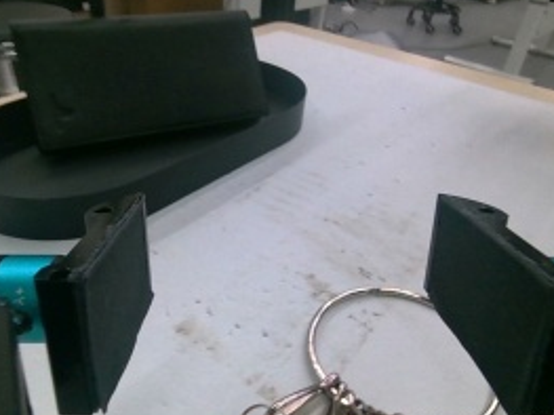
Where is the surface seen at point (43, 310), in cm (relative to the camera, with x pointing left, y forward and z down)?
(3.8, 7.0, 1.7)

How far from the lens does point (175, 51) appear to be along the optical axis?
35.8 cm

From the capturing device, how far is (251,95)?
0.390 meters

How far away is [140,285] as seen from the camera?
0.097 metres

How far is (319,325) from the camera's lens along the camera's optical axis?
0.226 m

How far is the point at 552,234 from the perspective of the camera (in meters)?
0.311

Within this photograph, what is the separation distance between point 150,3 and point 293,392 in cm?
263.1

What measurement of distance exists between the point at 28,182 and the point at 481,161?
35.0 centimetres

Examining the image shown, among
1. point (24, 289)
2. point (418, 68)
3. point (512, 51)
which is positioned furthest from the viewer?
point (512, 51)

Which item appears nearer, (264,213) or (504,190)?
(264,213)

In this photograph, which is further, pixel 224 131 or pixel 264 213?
pixel 224 131

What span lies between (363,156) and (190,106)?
0.145m

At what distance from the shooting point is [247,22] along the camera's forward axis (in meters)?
0.388

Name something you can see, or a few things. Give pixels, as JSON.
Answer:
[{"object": "key ring", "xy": [390, 357]}]

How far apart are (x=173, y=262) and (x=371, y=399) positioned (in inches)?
4.93

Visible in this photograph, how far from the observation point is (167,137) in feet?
1.212

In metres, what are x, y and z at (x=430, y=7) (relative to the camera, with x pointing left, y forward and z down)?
(-1.158, 3.565, -1.517)

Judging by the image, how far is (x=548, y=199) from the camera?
34.8cm
